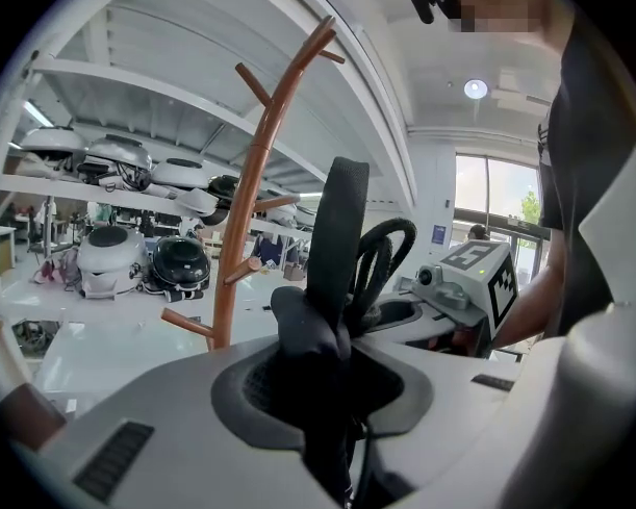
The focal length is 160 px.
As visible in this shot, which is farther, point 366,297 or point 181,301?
point 181,301

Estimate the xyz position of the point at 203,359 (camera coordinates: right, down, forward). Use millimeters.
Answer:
(-59, 53, 60)

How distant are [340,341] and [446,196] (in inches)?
219.88

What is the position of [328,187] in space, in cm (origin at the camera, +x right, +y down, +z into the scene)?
(0.6, -3.8, 8.5)

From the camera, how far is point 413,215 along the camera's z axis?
14.025 ft

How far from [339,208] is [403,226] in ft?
0.15

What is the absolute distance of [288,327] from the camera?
0.09m

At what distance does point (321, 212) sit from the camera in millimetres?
85

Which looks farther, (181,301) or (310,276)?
(181,301)

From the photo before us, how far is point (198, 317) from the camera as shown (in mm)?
509

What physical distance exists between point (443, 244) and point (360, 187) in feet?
17.04

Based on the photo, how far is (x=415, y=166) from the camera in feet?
13.65

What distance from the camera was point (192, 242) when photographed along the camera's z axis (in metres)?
0.70

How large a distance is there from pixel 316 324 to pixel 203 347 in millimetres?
1192

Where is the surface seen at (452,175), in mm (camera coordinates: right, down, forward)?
(4055, -2450, 3605)

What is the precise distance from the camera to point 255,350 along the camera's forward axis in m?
0.08

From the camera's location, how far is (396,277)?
443.0cm

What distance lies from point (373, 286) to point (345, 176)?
0.07m

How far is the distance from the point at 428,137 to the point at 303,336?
644.7 centimetres

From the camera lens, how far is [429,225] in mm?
4036
